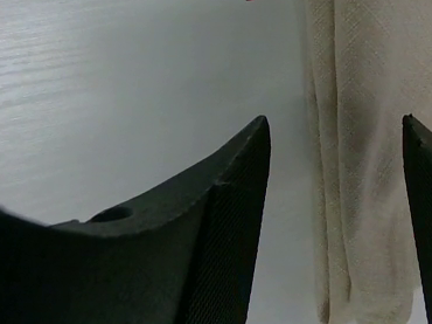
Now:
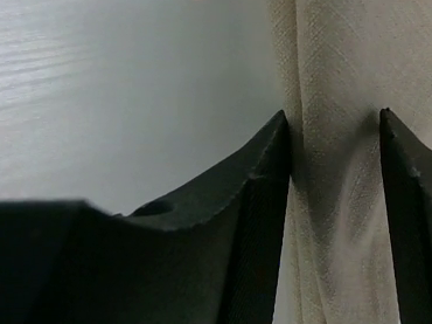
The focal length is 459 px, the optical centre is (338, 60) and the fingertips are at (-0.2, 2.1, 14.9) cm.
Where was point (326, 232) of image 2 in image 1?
[353, 202]
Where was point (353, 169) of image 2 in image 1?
[378, 148]
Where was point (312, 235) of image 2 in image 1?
[342, 204]
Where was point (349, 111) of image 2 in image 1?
[378, 96]
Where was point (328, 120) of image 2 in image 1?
[359, 102]
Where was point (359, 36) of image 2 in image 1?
[388, 33]
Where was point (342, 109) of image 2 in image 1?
[371, 94]
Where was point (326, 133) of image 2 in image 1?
[356, 114]
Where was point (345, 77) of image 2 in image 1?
[375, 67]
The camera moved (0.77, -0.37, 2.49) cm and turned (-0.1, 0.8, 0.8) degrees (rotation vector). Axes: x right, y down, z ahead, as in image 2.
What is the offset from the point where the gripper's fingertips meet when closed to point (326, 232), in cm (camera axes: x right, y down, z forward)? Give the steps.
In image 1: (353, 202)
Lens distortion: small
Corrected for the turn = (353, 202) rotated by (0.1, -0.8, -0.8) degrees = (349, 201)
Shift in y = 201 - 232 = -31 px
Pixels from centre = 201 - 60 = 141 px
Depth = (focal length * move down - pixels from centre * move ahead) / shift = (459 * (-0.37) - 141 * 2.49) / (-31) = (-169.83 - 351.09) / (-31) = -520.92 / (-31) = 16.8 cm
Right of the camera = (x - centre x) * depth / focal length = (326 - 338) * 16.8 / 459 = -0.4 cm
Down from the camera = (y - centre y) * depth / focal length = (232 - 60) * 16.8 / 459 = 6.3 cm
Offset = (right, down, depth) - fingertips = (-0.4, 6.3, 16.8) - (-0.2, 2.1, 14.9) = (-0.2, 4.2, 1.9) cm
Between the fingers? no
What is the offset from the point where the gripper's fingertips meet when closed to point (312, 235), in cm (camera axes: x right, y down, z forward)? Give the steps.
In image 1: (342, 204)
Lens distortion: small
Corrected for the turn = (342, 204) rotated by (0.1, -0.8, -0.8) degrees = (338, 203)
Shift in y = 203 - 235 = -32 px
Pixels from centre = 203 - 60 = 143 px
Depth = (focal length * move down - pixels from centre * move ahead) / shift = (459 * (-0.37) - 143 * 2.49) / (-32) = (-169.83 - 356.07) / (-32) = -525.9 / (-32) = 16.4 cm
Right of the camera = (x - centre x) * depth / focal length = (312 - 338) * 16.4 / 459 = -0.9 cm
Down from the camera = (y - centre y) * depth / focal length = (235 - 60) * 16.4 / 459 = 6.3 cm
Offset = (right, down, depth) - fingertips = (-0.9, 6.3, 16.4) - (-0.2, 2.1, 14.9) = (-0.7, 4.2, 1.5) cm
Between the fingers? no
